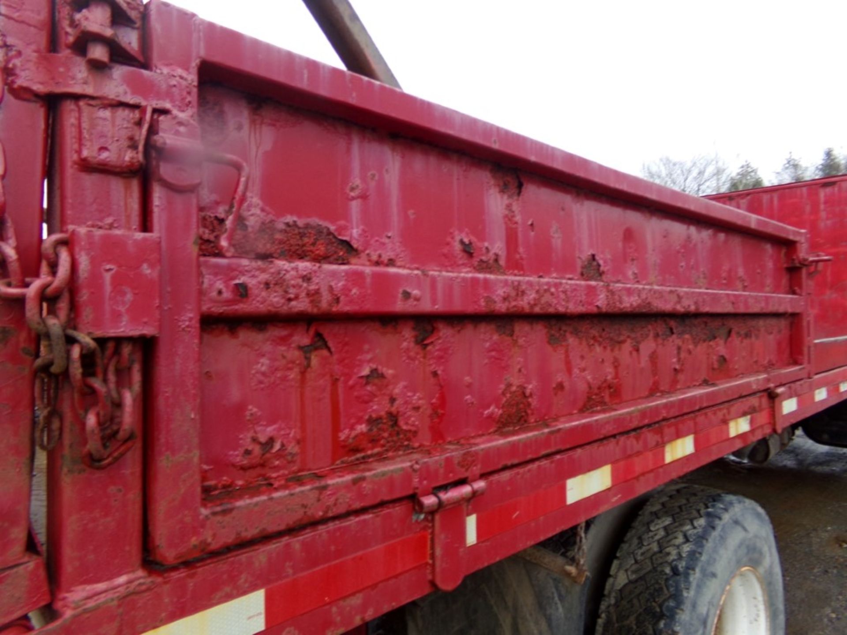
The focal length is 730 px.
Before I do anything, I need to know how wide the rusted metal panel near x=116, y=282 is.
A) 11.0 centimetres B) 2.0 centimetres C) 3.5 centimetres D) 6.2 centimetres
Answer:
A
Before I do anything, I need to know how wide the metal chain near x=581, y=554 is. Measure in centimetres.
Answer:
2.4 centimetres
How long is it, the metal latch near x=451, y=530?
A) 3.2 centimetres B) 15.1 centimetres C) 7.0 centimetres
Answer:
B
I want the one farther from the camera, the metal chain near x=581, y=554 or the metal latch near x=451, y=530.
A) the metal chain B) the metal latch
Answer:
A
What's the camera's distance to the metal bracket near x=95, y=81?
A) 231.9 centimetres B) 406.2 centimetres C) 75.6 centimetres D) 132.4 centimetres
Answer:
C
